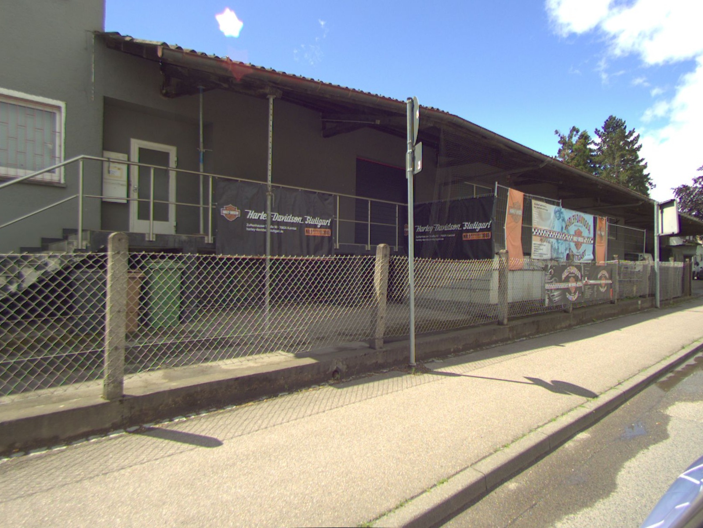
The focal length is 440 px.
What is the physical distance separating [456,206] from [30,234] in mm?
8352

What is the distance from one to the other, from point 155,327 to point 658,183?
235ft

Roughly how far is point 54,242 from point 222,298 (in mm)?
3529

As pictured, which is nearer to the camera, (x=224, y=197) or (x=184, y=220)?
(x=224, y=197)

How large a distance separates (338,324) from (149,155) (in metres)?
6.46

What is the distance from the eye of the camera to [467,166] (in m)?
16.1

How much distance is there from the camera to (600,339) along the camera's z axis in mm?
7834

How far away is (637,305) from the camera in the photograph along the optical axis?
12674 mm

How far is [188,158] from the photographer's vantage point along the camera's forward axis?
957 cm

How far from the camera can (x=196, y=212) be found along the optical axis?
9705 millimetres

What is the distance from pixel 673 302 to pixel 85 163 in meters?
18.0

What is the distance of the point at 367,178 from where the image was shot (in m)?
13.1

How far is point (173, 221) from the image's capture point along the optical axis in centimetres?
935

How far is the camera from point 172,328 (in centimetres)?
687

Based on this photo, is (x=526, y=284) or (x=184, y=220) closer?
(x=184, y=220)

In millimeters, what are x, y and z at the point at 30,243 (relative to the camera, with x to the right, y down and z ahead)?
(-5403, -339, 7227)

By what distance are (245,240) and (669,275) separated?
48.5ft

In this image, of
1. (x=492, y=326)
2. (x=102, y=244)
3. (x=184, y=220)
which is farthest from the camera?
(x=184, y=220)

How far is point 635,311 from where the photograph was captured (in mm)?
12302

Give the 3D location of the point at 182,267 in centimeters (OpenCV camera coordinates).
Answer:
(-281, 5, 720)

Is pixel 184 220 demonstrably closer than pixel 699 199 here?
Yes

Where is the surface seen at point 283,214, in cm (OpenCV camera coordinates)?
(-136, -96, 872)

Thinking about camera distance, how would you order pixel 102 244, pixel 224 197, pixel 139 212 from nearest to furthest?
pixel 102 244 → pixel 224 197 → pixel 139 212
